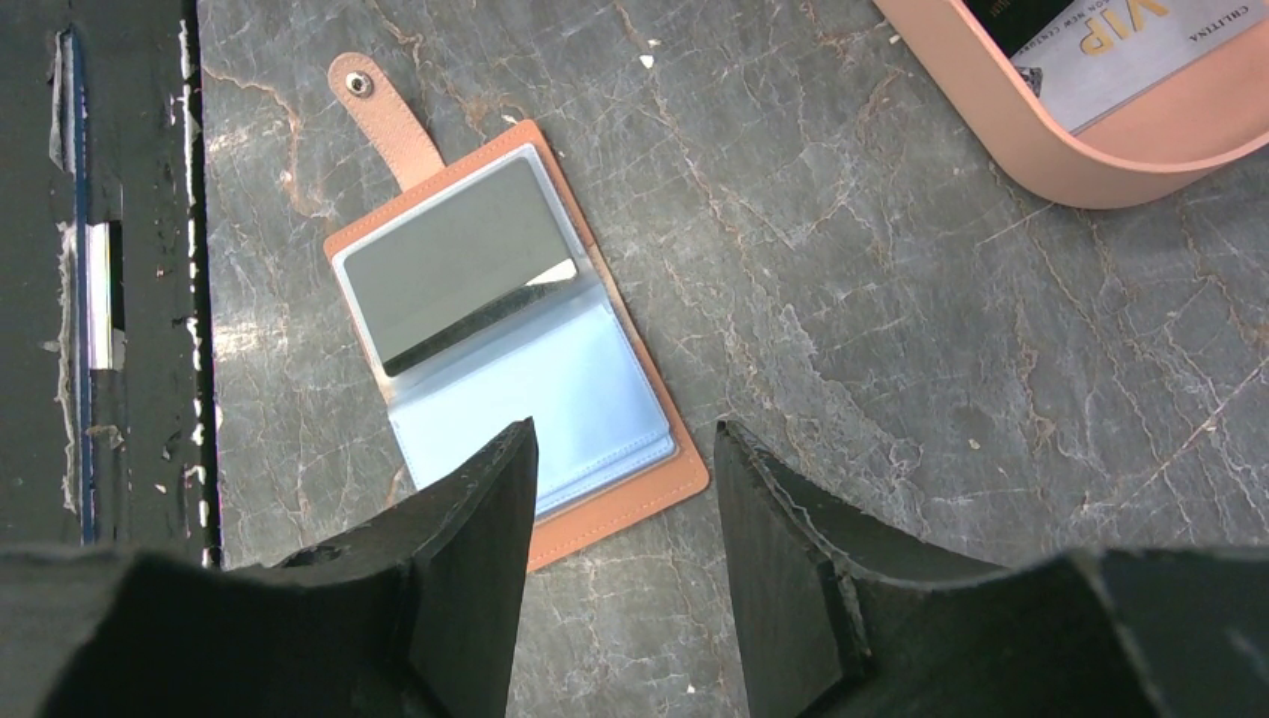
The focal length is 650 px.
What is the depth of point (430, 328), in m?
0.250
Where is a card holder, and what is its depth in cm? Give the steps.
Location: (552, 365)
Endpoints: (355, 54), (593, 542)
Span in the image = √((593 - 355)² + (542 - 54)²) = 543 px
Physical span ≈ 21.1 cm
Depth = focal length × physical span / span in the image = 650 × 21.1 / 543 = 25.3 cm
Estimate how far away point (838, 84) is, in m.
0.237
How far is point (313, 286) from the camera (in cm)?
27.6
